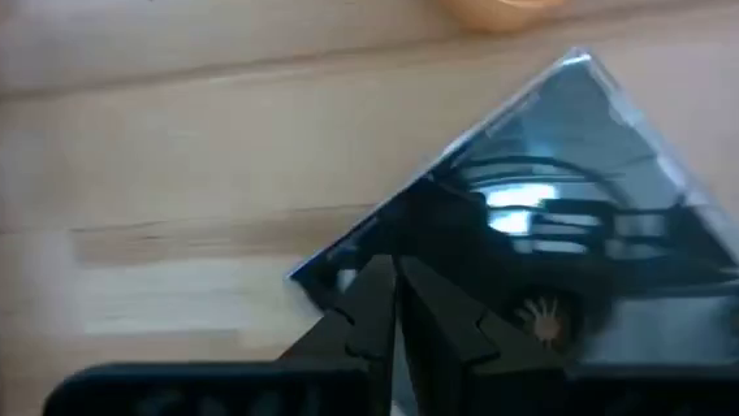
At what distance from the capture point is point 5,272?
18.8 centimetres

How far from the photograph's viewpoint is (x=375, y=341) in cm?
6.3

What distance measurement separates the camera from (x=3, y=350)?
192 mm

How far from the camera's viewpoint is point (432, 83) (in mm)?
156

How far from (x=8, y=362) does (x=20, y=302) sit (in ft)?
0.099

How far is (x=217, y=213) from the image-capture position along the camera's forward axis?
17.3 cm

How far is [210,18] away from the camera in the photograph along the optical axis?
0.532 ft

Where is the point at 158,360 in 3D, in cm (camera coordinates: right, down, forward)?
(-9.2, 6.7, 18.1)

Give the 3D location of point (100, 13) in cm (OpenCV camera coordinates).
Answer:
(-11.1, -8.0, 16.7)

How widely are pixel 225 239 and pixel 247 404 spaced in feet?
0.481

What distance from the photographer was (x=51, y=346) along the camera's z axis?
188 mm

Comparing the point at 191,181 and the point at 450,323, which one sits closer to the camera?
the point at 450,323

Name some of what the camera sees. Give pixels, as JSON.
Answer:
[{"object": "dark case", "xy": [565, 225]}]

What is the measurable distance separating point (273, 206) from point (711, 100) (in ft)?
0.527

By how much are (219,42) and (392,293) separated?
131 millimetres

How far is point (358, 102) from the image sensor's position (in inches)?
6.29

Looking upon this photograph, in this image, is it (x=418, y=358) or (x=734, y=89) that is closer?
(x=418, y=358)
